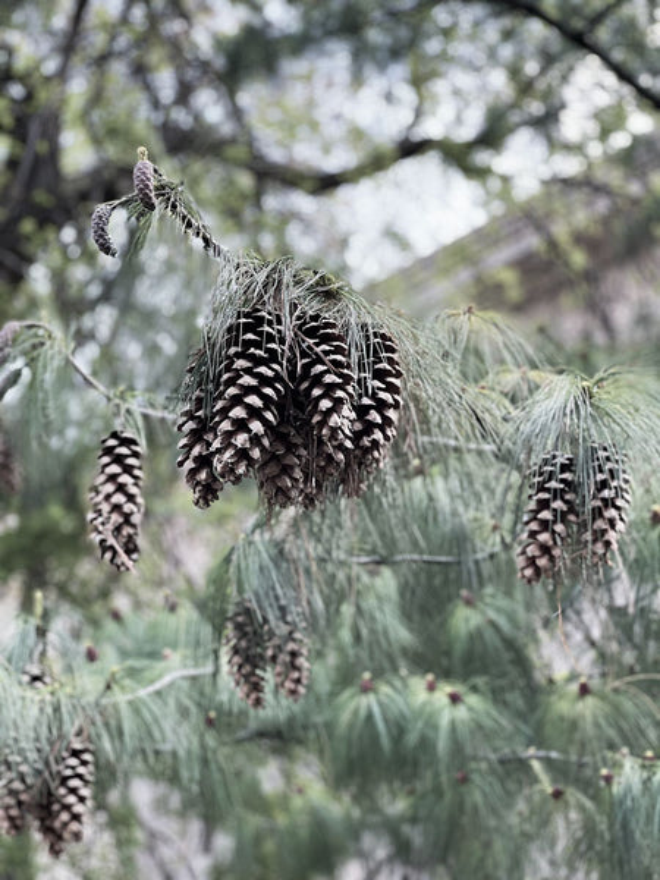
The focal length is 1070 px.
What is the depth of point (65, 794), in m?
1.440
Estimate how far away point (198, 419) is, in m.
1.016
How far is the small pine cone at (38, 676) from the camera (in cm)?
158.5
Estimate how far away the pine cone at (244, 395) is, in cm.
98.4
